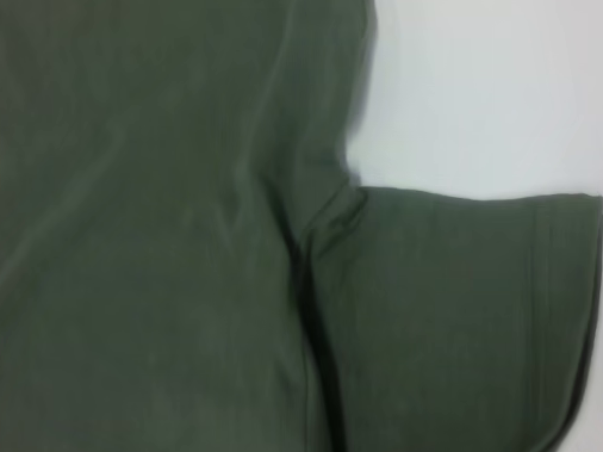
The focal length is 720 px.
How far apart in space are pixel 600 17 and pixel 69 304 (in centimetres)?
21.5

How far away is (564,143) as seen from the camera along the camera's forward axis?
0.230 meters

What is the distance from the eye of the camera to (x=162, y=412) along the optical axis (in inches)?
9.68

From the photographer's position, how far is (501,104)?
9.56 inches

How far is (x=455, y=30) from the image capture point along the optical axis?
0.852 feet

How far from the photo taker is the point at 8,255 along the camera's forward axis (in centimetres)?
30.4

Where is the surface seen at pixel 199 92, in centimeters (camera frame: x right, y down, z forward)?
(-4.2, -5.4, 29.7)

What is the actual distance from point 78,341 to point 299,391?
0.314 ft

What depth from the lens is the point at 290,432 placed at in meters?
0.224

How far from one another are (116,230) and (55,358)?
0.054 meters

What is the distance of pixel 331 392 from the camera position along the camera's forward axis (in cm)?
22.5

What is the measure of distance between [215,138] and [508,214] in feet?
0.387

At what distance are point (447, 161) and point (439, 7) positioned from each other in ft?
0.202

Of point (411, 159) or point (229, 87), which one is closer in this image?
point (411, 159)

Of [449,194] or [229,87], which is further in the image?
[229,87]

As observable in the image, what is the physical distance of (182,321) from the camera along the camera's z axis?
0.840 ft

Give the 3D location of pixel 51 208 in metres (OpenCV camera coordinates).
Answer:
(-0.105, -0.007, 0.305)

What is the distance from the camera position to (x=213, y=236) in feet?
0.871

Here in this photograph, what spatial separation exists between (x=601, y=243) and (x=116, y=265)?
0.172 meters

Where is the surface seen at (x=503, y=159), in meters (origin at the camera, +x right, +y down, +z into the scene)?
(0.065, -0.021, 0.236)

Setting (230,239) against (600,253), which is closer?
(600,253)
